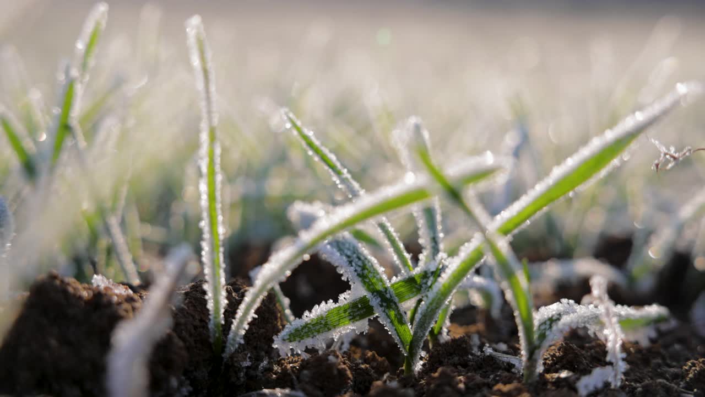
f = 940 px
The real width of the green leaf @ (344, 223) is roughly 0.4 cm.
